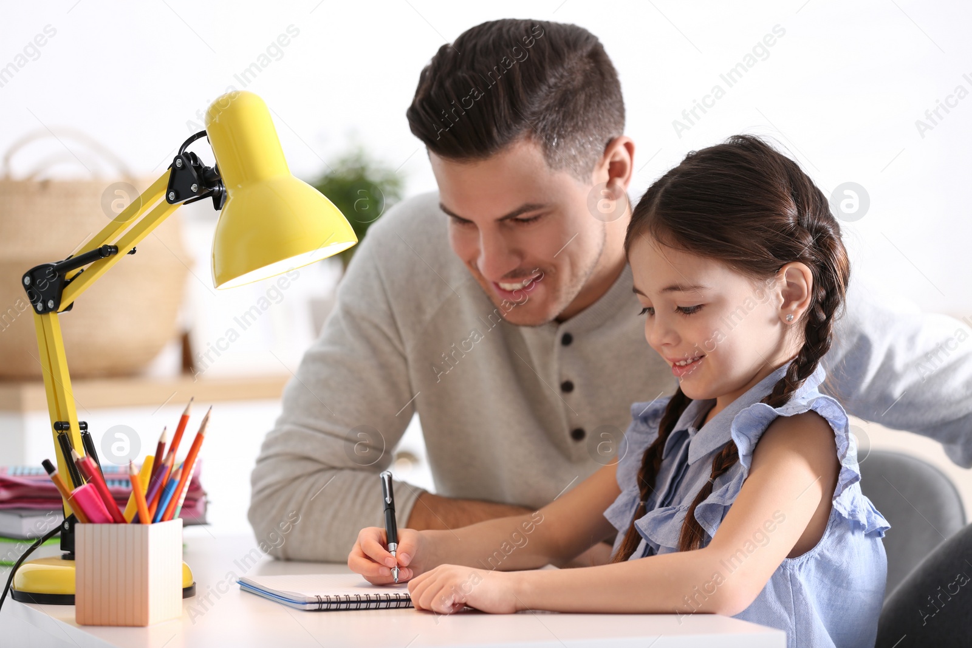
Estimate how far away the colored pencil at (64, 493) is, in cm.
235.7
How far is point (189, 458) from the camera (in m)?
2.355
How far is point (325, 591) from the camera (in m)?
2.405
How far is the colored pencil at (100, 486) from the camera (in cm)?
233.4
